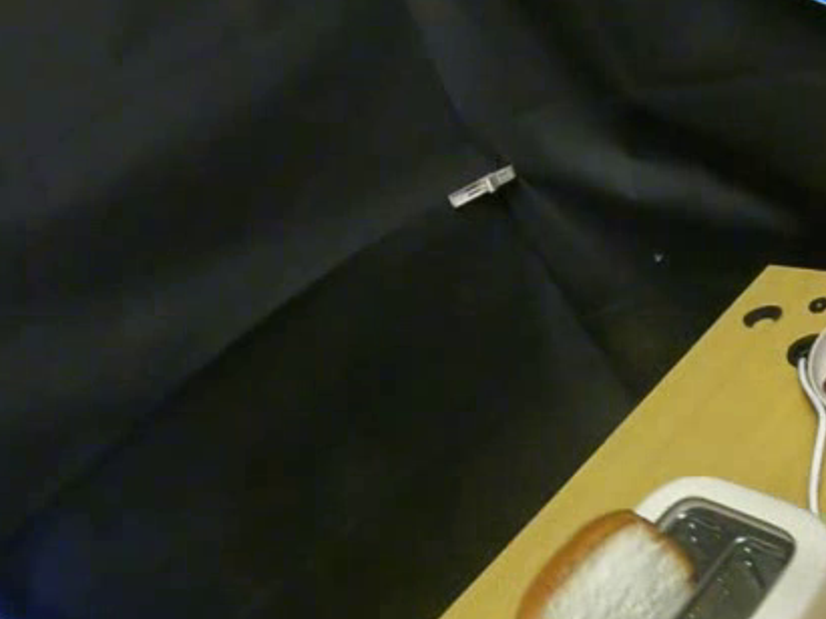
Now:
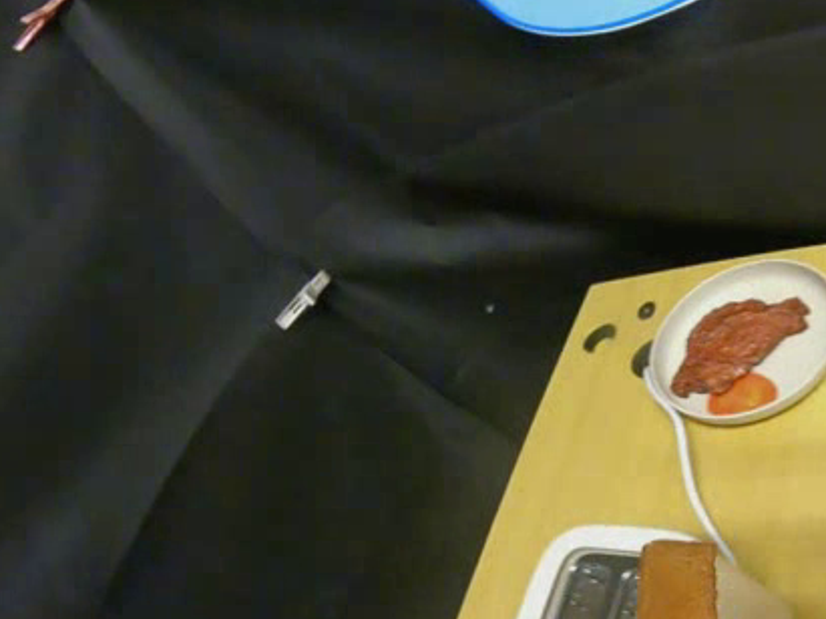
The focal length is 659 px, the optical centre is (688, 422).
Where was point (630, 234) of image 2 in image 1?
[821, 230]
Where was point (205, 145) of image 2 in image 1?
[441, 15]
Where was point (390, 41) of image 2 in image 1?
out of view
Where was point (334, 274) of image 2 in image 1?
[521, 172]
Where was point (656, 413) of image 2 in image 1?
[800, 403]
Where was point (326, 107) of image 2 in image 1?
[577, 13]
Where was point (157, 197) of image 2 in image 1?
[374, 50]
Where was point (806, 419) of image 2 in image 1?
out of view
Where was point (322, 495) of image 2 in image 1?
[421, 385]
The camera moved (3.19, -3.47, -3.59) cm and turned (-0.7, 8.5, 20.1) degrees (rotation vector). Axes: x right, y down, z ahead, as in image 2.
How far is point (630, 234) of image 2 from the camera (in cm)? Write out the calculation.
Same point in image 1: (821, 230)
Lens distortion: too large to triangulate
Depth ≈ 80.3 cm
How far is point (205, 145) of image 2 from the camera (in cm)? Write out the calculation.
Same point in image 1: (441, 15)
Lens distortion: too large to triangulate
Depth ≈ 62.7 cm
